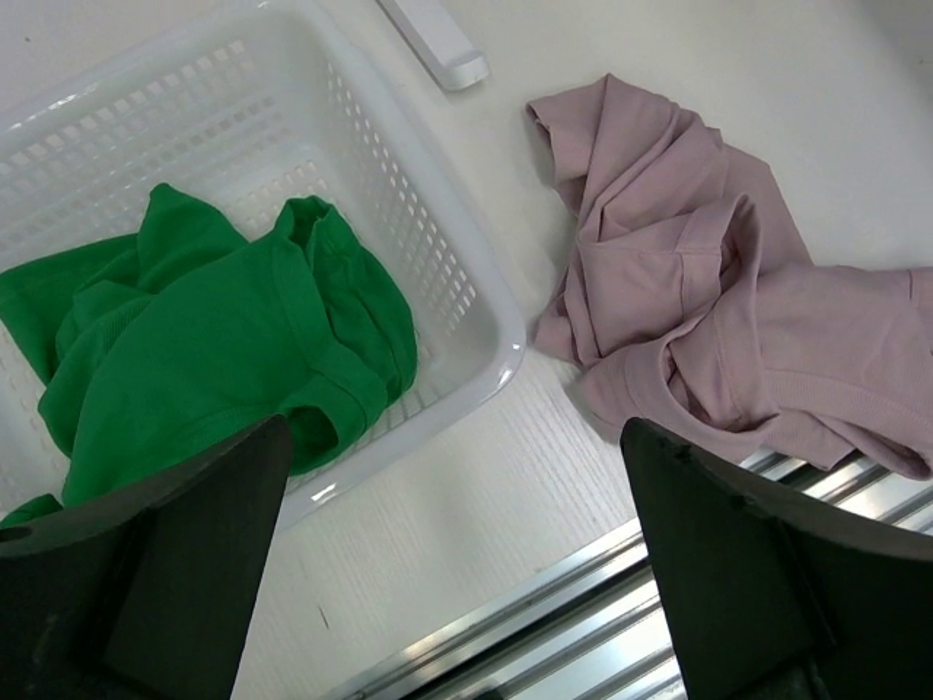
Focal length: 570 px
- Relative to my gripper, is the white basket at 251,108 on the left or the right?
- left
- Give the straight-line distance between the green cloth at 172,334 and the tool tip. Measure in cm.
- 23.3 cm
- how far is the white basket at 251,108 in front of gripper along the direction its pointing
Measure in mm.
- 273 mm
